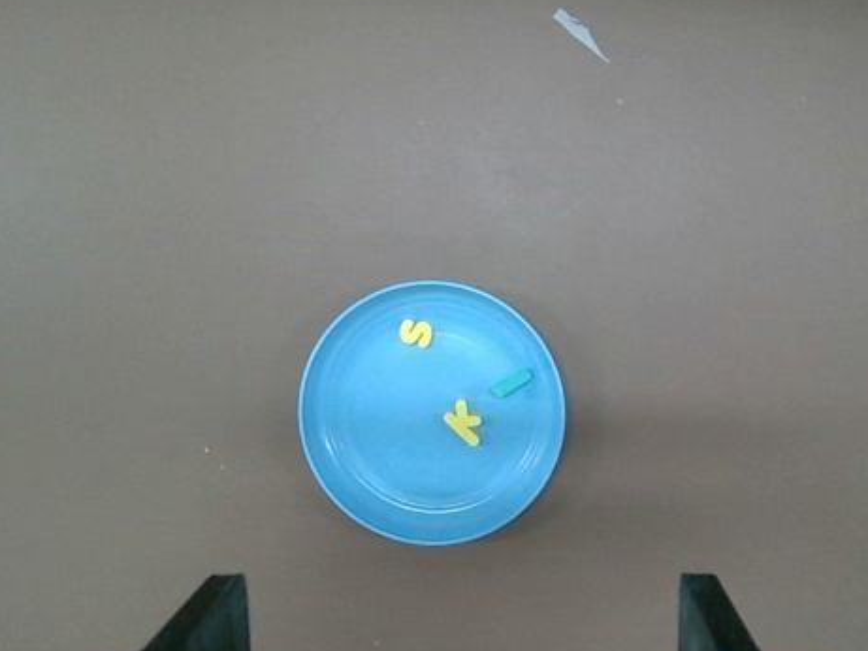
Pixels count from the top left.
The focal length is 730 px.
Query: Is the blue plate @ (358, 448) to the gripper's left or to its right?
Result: Should be left.
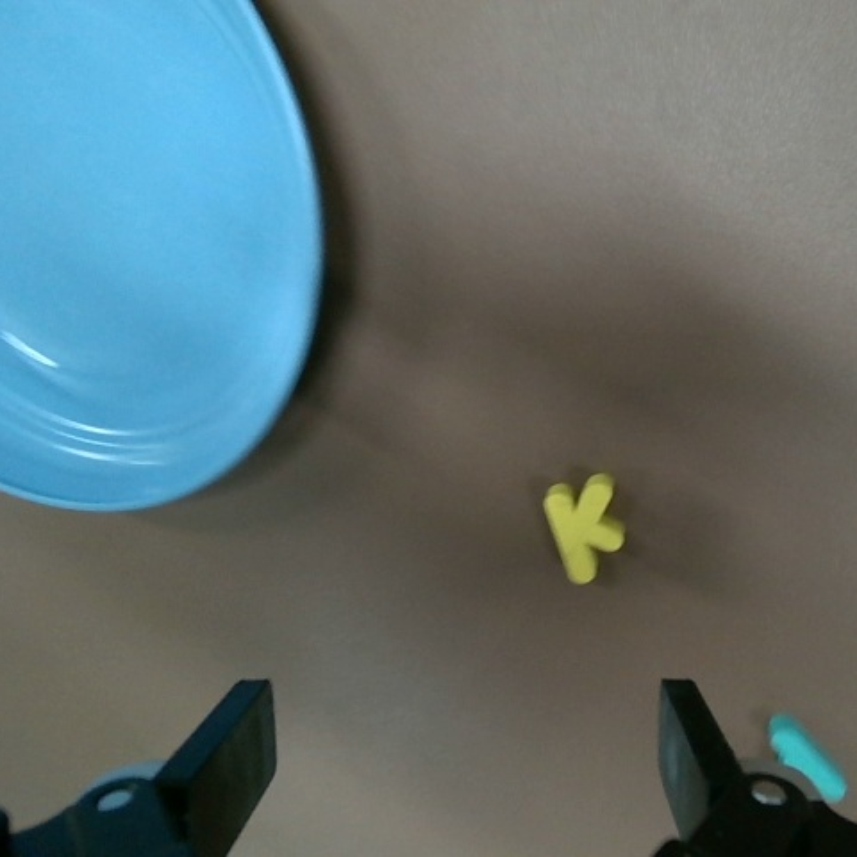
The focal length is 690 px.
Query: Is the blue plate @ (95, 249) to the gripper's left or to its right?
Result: Should be left.
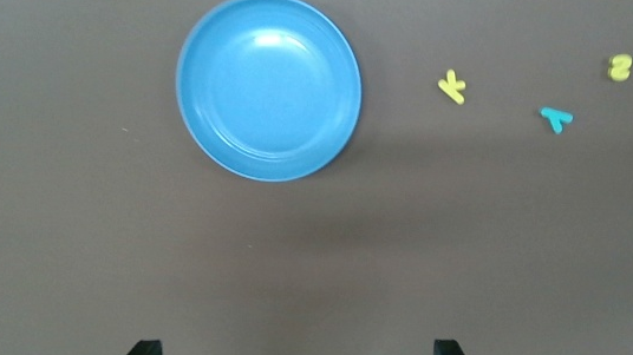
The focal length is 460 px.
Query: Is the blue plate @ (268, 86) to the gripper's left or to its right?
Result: Should be left.
